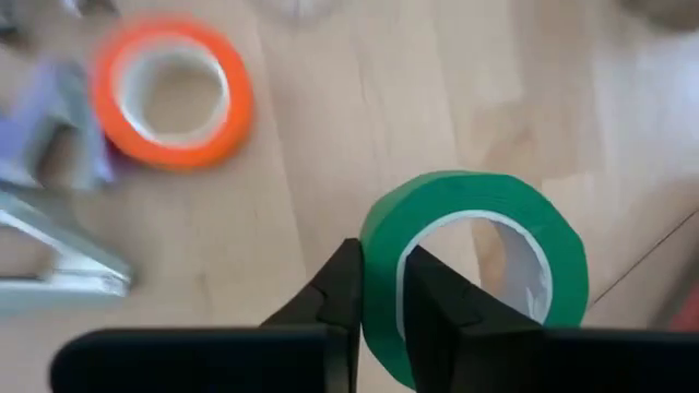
camera to point [477, 54] distance pls
The camera is 202 mm from point [477, 54].
Give me the range from the camera to point [264, 139].
I'd estimate 174 mm.
Is point [543, 217] or point [64, 26] the nearer one?
It looks like point [543, 217] is nearer.
Are the camera and point [413, 197] separated by more than 40 mm?
yes
Tell me the distance from the viewpoint to point [319, 88].
Roughly 179 mm from the viewpoint.
What depth would a depth sensor at the camera report for point [466, 308]?
Maybe 65 mm.
